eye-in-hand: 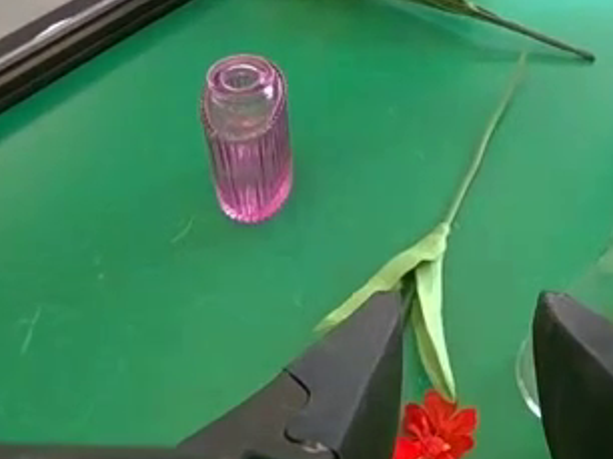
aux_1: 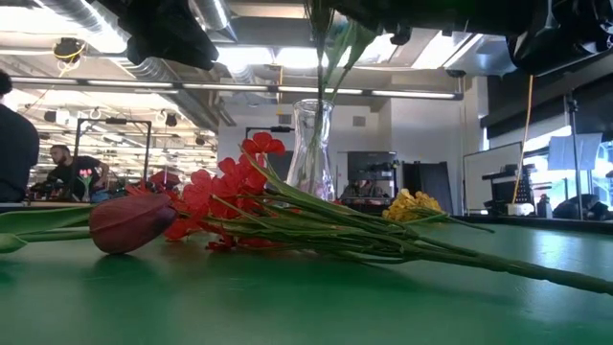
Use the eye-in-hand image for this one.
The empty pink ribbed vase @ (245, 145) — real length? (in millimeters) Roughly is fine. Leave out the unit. 95
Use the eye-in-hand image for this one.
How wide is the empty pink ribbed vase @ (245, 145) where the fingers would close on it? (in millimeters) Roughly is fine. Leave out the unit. 44
